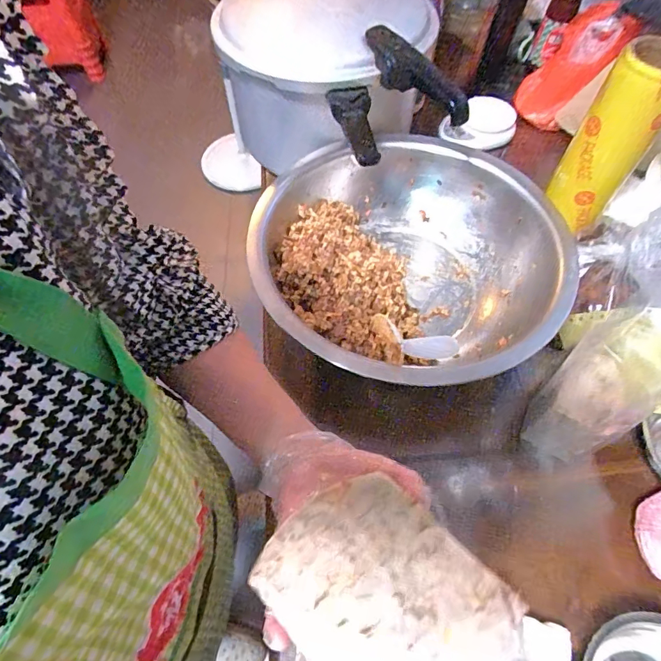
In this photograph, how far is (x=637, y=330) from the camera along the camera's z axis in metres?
0.50

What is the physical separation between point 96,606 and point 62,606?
0.059 ft

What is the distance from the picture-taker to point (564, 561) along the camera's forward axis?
489 millimetres

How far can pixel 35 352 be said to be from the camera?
0.17 meters

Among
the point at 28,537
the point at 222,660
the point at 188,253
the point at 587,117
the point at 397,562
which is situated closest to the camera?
the point at 28,537

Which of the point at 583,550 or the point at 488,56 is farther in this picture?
the point at 488,56

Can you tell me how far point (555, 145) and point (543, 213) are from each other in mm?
318

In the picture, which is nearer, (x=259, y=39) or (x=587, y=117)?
(x=587, y=117)

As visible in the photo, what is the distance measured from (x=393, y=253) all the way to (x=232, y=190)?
4.599 ft

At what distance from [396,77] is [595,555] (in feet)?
2.11

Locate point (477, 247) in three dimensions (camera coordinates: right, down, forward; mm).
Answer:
(232, -131, 674)

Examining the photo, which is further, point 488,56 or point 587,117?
point 488,56

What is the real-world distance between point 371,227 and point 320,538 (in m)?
0.55

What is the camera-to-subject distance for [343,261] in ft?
1.92

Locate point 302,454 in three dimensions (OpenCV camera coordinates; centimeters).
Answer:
(-2.2, 9.8, 33.7)

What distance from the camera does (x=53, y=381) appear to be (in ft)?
0.58

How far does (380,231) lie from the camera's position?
2.361 feet

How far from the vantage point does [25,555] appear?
15.7 cm

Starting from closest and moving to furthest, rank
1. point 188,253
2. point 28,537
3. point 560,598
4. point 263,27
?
1. point 28,537
2. point 188,253
3. point 560,598
4. point 263,27

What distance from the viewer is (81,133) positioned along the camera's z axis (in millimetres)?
229

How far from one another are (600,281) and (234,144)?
1.67m

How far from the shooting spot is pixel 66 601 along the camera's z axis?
0.17 metres

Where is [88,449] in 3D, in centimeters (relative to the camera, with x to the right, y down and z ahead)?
(-10.4, 5.1, 18.3)
